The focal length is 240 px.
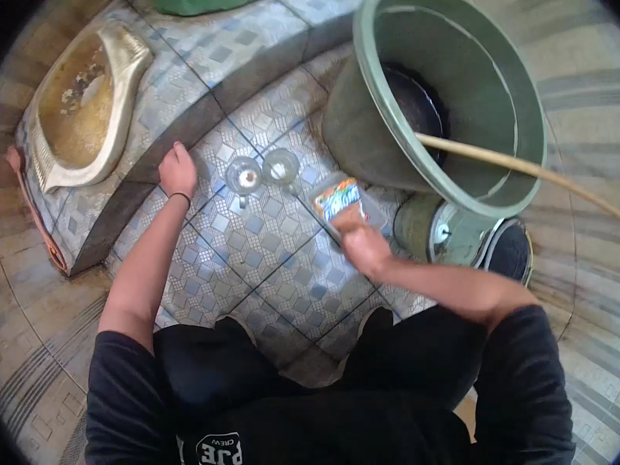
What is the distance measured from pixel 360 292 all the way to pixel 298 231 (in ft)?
0.852

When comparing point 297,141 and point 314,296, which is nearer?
point 297,141

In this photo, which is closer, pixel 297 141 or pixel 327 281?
pixel 297 141

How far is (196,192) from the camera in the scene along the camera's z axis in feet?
1.805

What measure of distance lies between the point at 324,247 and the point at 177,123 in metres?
0.470

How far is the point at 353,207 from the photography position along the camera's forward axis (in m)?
0.537

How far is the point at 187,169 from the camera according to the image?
15.29 inches

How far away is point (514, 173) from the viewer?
1.070 ft

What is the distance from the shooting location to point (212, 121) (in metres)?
0.486

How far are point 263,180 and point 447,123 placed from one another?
1.664 feet

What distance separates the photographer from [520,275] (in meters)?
0.594

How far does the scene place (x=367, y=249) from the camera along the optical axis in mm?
432

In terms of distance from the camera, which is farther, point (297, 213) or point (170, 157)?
point (297, 213)

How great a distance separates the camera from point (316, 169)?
1.961ft

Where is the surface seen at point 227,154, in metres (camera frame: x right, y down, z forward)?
(-0.206, -0.193, 0.545)

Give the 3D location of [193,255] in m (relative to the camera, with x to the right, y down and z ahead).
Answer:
(-0.309, 0.059, 0.576)

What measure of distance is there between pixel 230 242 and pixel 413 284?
0.443m

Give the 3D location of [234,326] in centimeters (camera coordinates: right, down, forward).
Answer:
(-20.5, 25.1, 58.5)

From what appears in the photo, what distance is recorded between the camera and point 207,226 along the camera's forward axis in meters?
0.571

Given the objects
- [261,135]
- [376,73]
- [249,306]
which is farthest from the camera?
[249,306]

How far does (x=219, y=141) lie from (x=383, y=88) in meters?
0.461

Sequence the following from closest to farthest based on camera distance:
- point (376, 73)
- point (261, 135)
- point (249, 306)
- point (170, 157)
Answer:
point (376, 73) < point (170, 157) < point (261, 135) < point (249, 306)

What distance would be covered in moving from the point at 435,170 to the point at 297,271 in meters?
0.474
